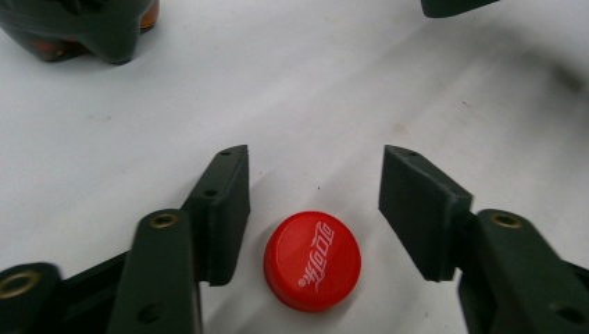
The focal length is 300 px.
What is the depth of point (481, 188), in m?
0.13
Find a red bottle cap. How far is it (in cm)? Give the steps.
Position in the image: (313, 259)
Endpoints: (277, 296), (346, 227)
Apparent span = √((346 - 277)² + (296 - 227)²) = 98 px
True span ≈ 3.1 cm
Depth = focal length × true span / apparent span = 300 × 3.1 / 98 = 9.5 cm
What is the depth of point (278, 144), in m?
0.12
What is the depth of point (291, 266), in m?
0.09
